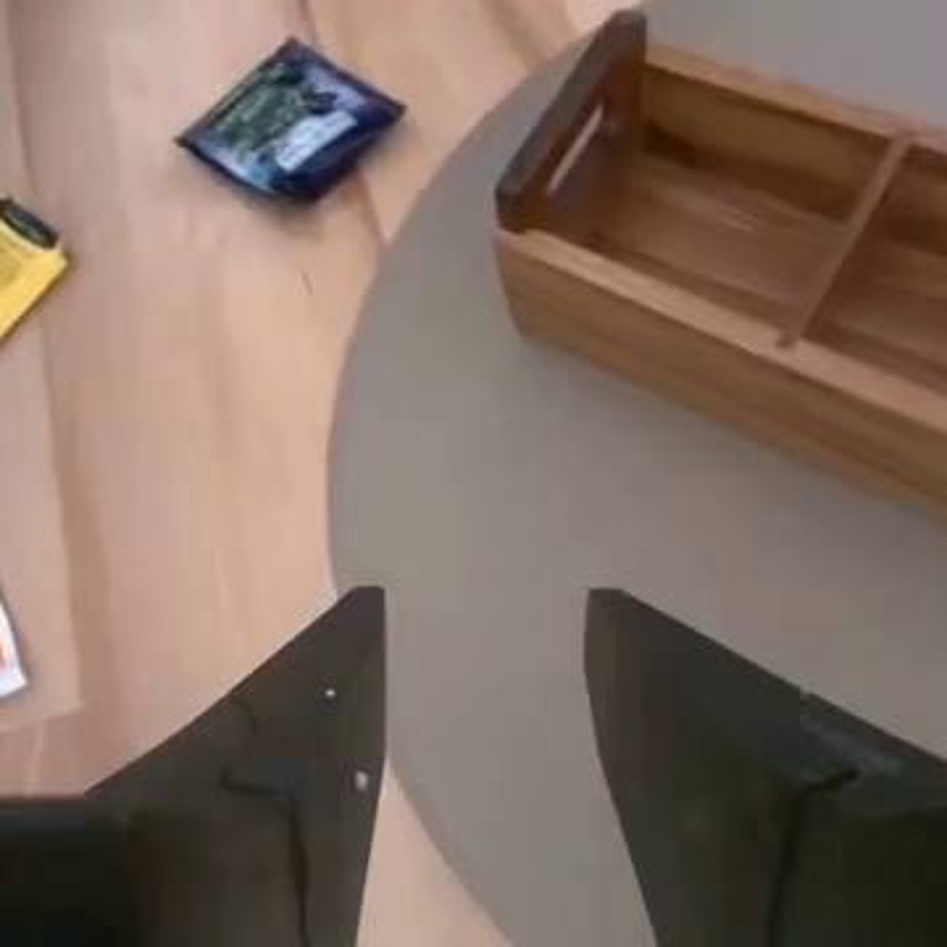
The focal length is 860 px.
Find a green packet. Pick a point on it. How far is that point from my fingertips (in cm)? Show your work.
Where the fingertips would meet: at (497, 625), depth ≈ 10.9 cm
Green packet: at (290, 132), depth ≈ 32.1 cm
Ahead = object depth - fingertip depth = 32.1 - 10.9 = 21.2 cm
Right of the fingertips ≈ -5.8 cm
Down from the fingertips ≈ -15.0 cm
Total distance = √(ahead² + right² + down²) = √(21.2² + (-5.8)² + (-15.0)²) = 26.6 cm
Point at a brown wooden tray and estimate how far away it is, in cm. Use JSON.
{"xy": [932, 303], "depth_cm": 24.1}
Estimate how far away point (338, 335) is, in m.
0.296
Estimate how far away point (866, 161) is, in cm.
22.8
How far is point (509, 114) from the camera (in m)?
0.310
